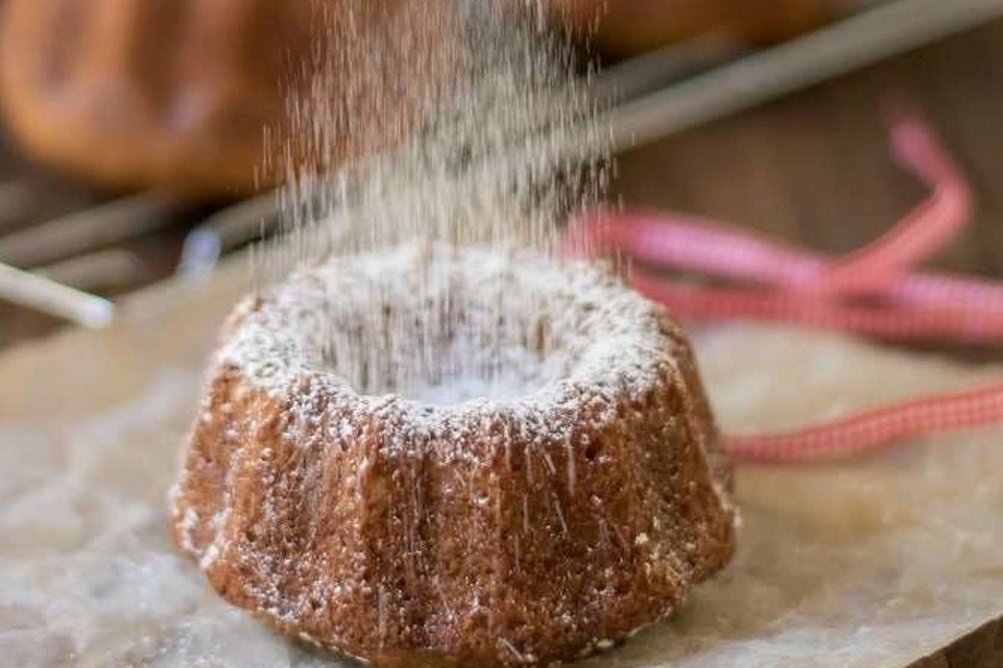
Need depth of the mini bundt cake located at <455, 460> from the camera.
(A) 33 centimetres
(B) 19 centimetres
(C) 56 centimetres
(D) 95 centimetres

C

